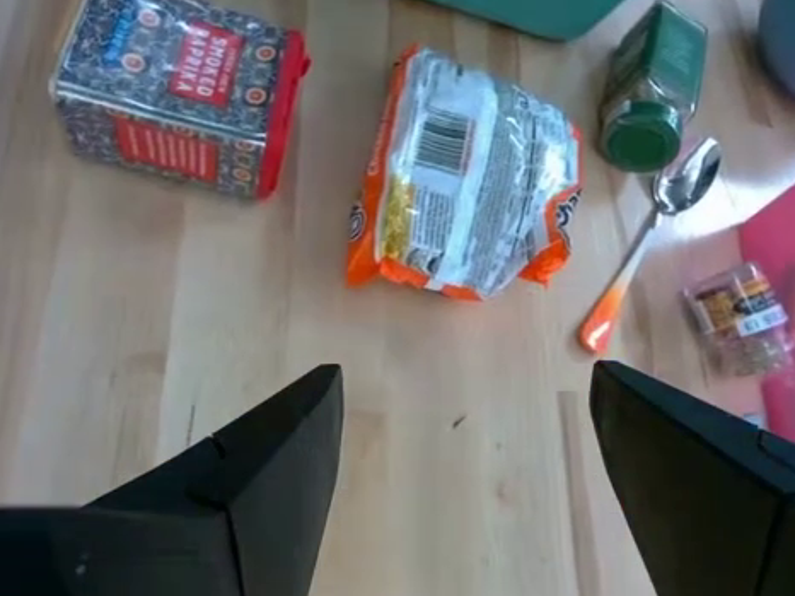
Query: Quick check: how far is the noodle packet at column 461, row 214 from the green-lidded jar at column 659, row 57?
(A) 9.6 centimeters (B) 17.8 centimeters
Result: B
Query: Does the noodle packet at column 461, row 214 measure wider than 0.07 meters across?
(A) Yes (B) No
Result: A
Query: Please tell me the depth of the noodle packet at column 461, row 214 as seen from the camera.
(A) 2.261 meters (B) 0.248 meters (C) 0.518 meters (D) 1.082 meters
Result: B
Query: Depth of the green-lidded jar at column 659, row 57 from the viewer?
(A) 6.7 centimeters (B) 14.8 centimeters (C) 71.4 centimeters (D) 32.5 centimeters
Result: D
